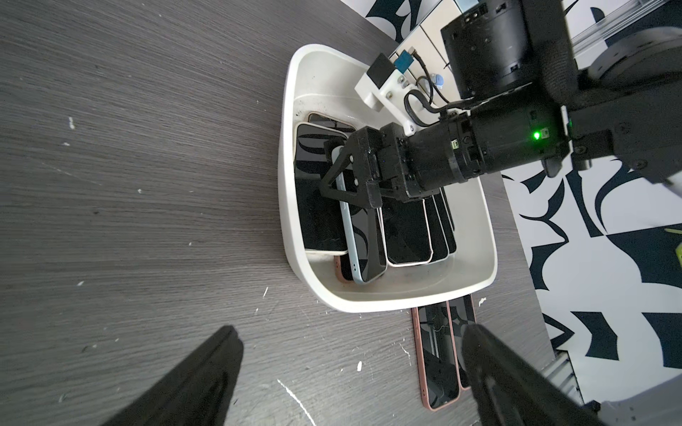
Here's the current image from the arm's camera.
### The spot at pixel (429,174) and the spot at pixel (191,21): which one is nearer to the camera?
the spot at pixel (429,174)

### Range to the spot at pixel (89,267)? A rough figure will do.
17 cm

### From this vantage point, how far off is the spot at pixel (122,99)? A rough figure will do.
21 cm

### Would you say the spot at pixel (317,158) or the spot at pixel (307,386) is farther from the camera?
the spot at pixel (317,158)

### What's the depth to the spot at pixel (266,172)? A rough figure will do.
27 cm

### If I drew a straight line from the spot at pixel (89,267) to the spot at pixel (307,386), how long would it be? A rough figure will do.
21 cm

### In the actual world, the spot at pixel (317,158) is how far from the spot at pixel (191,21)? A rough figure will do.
21 cm

